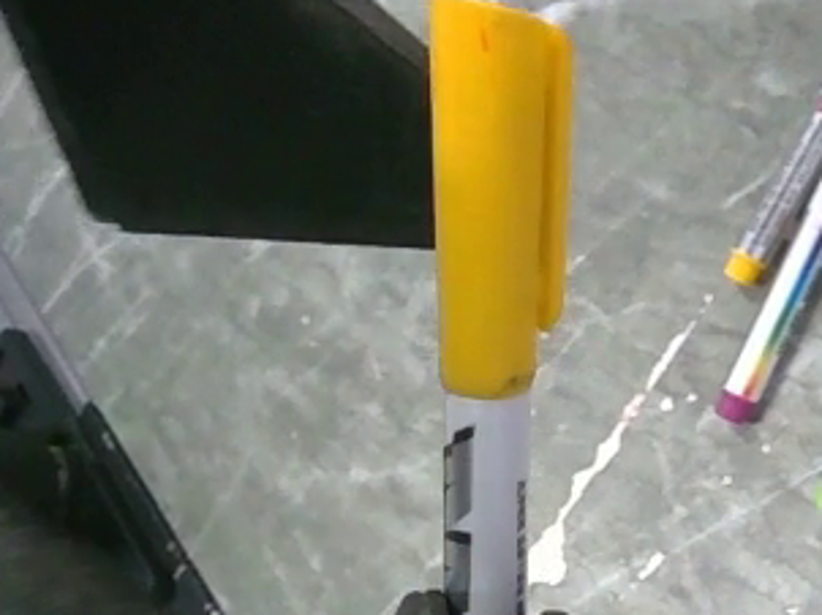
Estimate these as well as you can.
What would a ruler say the yellow cap at x=499, y=53 is, lengthwise? Roughly is fine.
My estimate is 0.04m.
distance from camera to the yellow cap at x=499, y=53? Roughly is fine.
0.11m from the camera.
